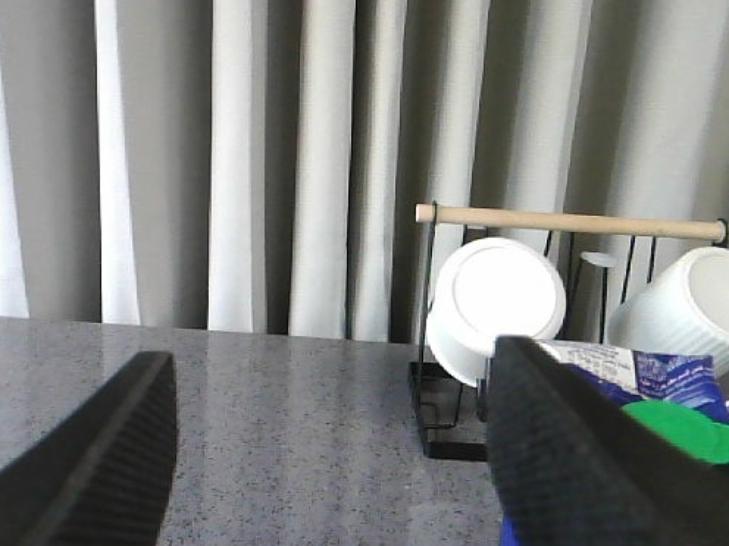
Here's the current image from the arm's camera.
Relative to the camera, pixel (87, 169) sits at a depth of 718 mm.
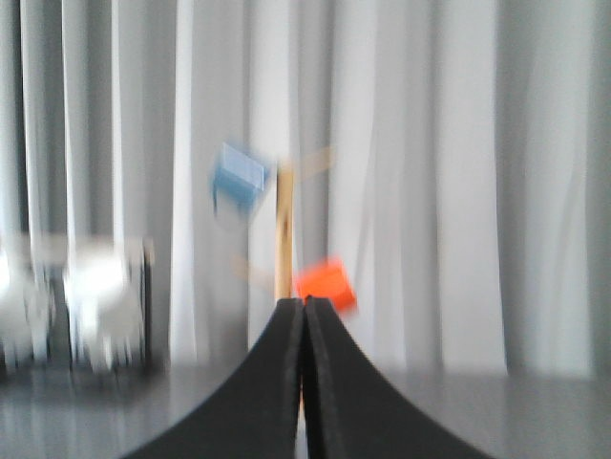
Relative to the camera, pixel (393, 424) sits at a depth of 64 mm.
